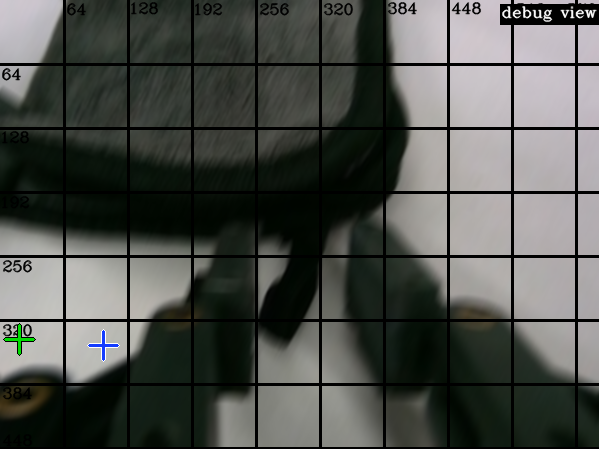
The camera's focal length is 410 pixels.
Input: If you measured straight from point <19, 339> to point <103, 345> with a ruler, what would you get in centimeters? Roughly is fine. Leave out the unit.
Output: 3
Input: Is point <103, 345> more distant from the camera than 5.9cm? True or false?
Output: True
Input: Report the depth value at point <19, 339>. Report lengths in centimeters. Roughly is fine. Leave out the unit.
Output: 12
